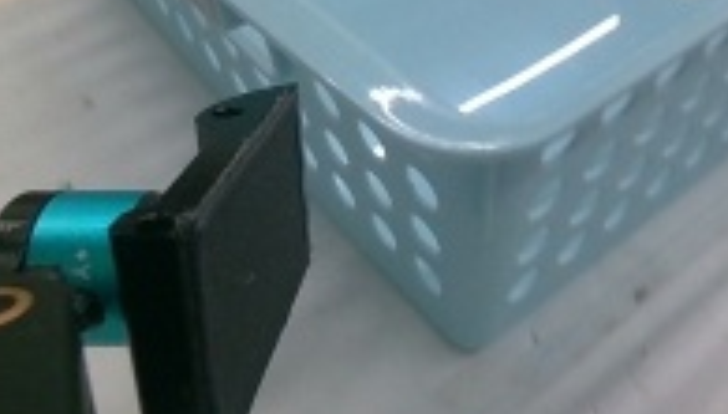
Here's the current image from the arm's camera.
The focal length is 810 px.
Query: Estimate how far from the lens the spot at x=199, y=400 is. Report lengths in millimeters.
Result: approx. 78 millimeters
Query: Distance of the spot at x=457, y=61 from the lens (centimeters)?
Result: approx. 24.5 centimeters
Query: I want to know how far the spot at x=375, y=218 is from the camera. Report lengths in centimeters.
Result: approx. 17.9 centimeters
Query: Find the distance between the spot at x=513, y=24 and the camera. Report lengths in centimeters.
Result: approx. 25.5 centimeters
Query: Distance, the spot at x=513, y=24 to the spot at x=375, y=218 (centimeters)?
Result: approx. 10.8 centimeters
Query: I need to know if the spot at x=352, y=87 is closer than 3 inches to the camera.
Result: no
